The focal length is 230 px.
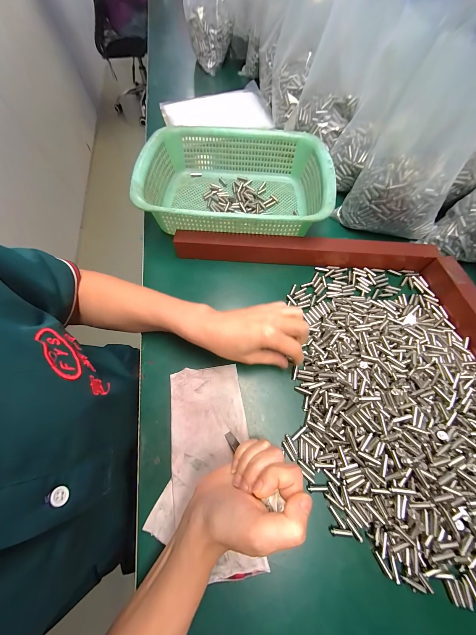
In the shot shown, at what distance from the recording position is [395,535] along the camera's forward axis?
219 mm

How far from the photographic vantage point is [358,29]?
348mm

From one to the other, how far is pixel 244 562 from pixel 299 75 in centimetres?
80.7

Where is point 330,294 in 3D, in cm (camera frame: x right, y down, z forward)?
(14.0, -3.5, 34.3)

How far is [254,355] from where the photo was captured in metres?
0.252

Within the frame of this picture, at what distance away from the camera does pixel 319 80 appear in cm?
40.7

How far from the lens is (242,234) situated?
351 millimetres

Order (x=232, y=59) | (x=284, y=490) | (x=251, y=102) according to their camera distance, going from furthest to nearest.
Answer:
(x=232, y=59) → (x=251, y=102) → (x=284, y=490)

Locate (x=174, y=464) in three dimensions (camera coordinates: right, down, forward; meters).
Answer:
(-0.069, 0.159, 0.245)

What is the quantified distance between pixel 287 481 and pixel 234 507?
44 mm

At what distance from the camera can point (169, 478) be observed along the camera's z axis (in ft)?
0.797

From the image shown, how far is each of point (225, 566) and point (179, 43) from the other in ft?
4.136

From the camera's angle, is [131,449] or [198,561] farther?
[131,449]

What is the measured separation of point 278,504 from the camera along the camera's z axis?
0.168 meters

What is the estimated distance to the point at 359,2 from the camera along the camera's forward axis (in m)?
0.326

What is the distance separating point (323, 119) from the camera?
1.373 ft

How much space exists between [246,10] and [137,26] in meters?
1.389

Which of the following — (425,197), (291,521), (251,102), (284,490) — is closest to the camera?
(291,521)

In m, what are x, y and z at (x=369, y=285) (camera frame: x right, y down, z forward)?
(0.204, -0.049, 0.351)

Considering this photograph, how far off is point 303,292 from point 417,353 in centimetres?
16.1

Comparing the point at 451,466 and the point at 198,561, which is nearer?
the point at 198,561

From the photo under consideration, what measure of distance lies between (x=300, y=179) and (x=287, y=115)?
0.679 feet
